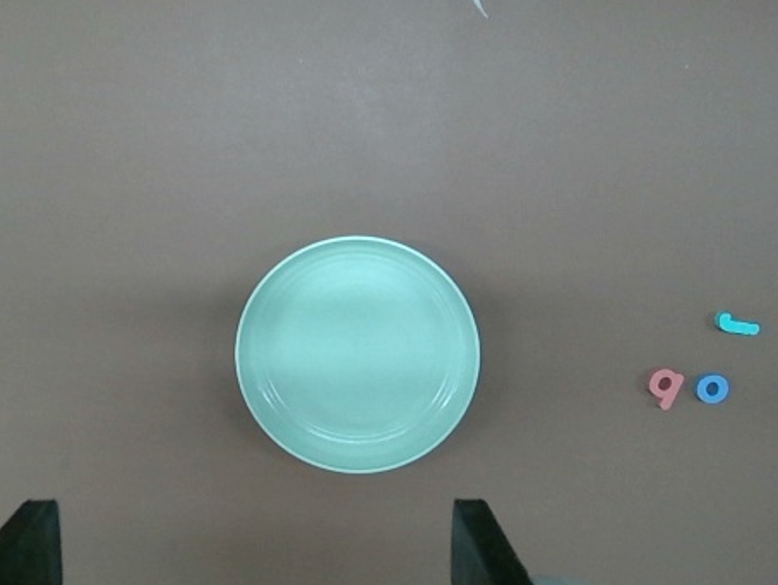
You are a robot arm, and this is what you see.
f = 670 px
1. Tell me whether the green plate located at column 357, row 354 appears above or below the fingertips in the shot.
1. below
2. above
2.
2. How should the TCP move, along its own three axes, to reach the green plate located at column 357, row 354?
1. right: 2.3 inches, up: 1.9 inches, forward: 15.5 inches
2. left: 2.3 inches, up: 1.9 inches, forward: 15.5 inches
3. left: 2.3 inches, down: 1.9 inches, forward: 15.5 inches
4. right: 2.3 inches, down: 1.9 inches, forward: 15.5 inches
4.
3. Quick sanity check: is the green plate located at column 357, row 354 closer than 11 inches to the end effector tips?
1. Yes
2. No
2.
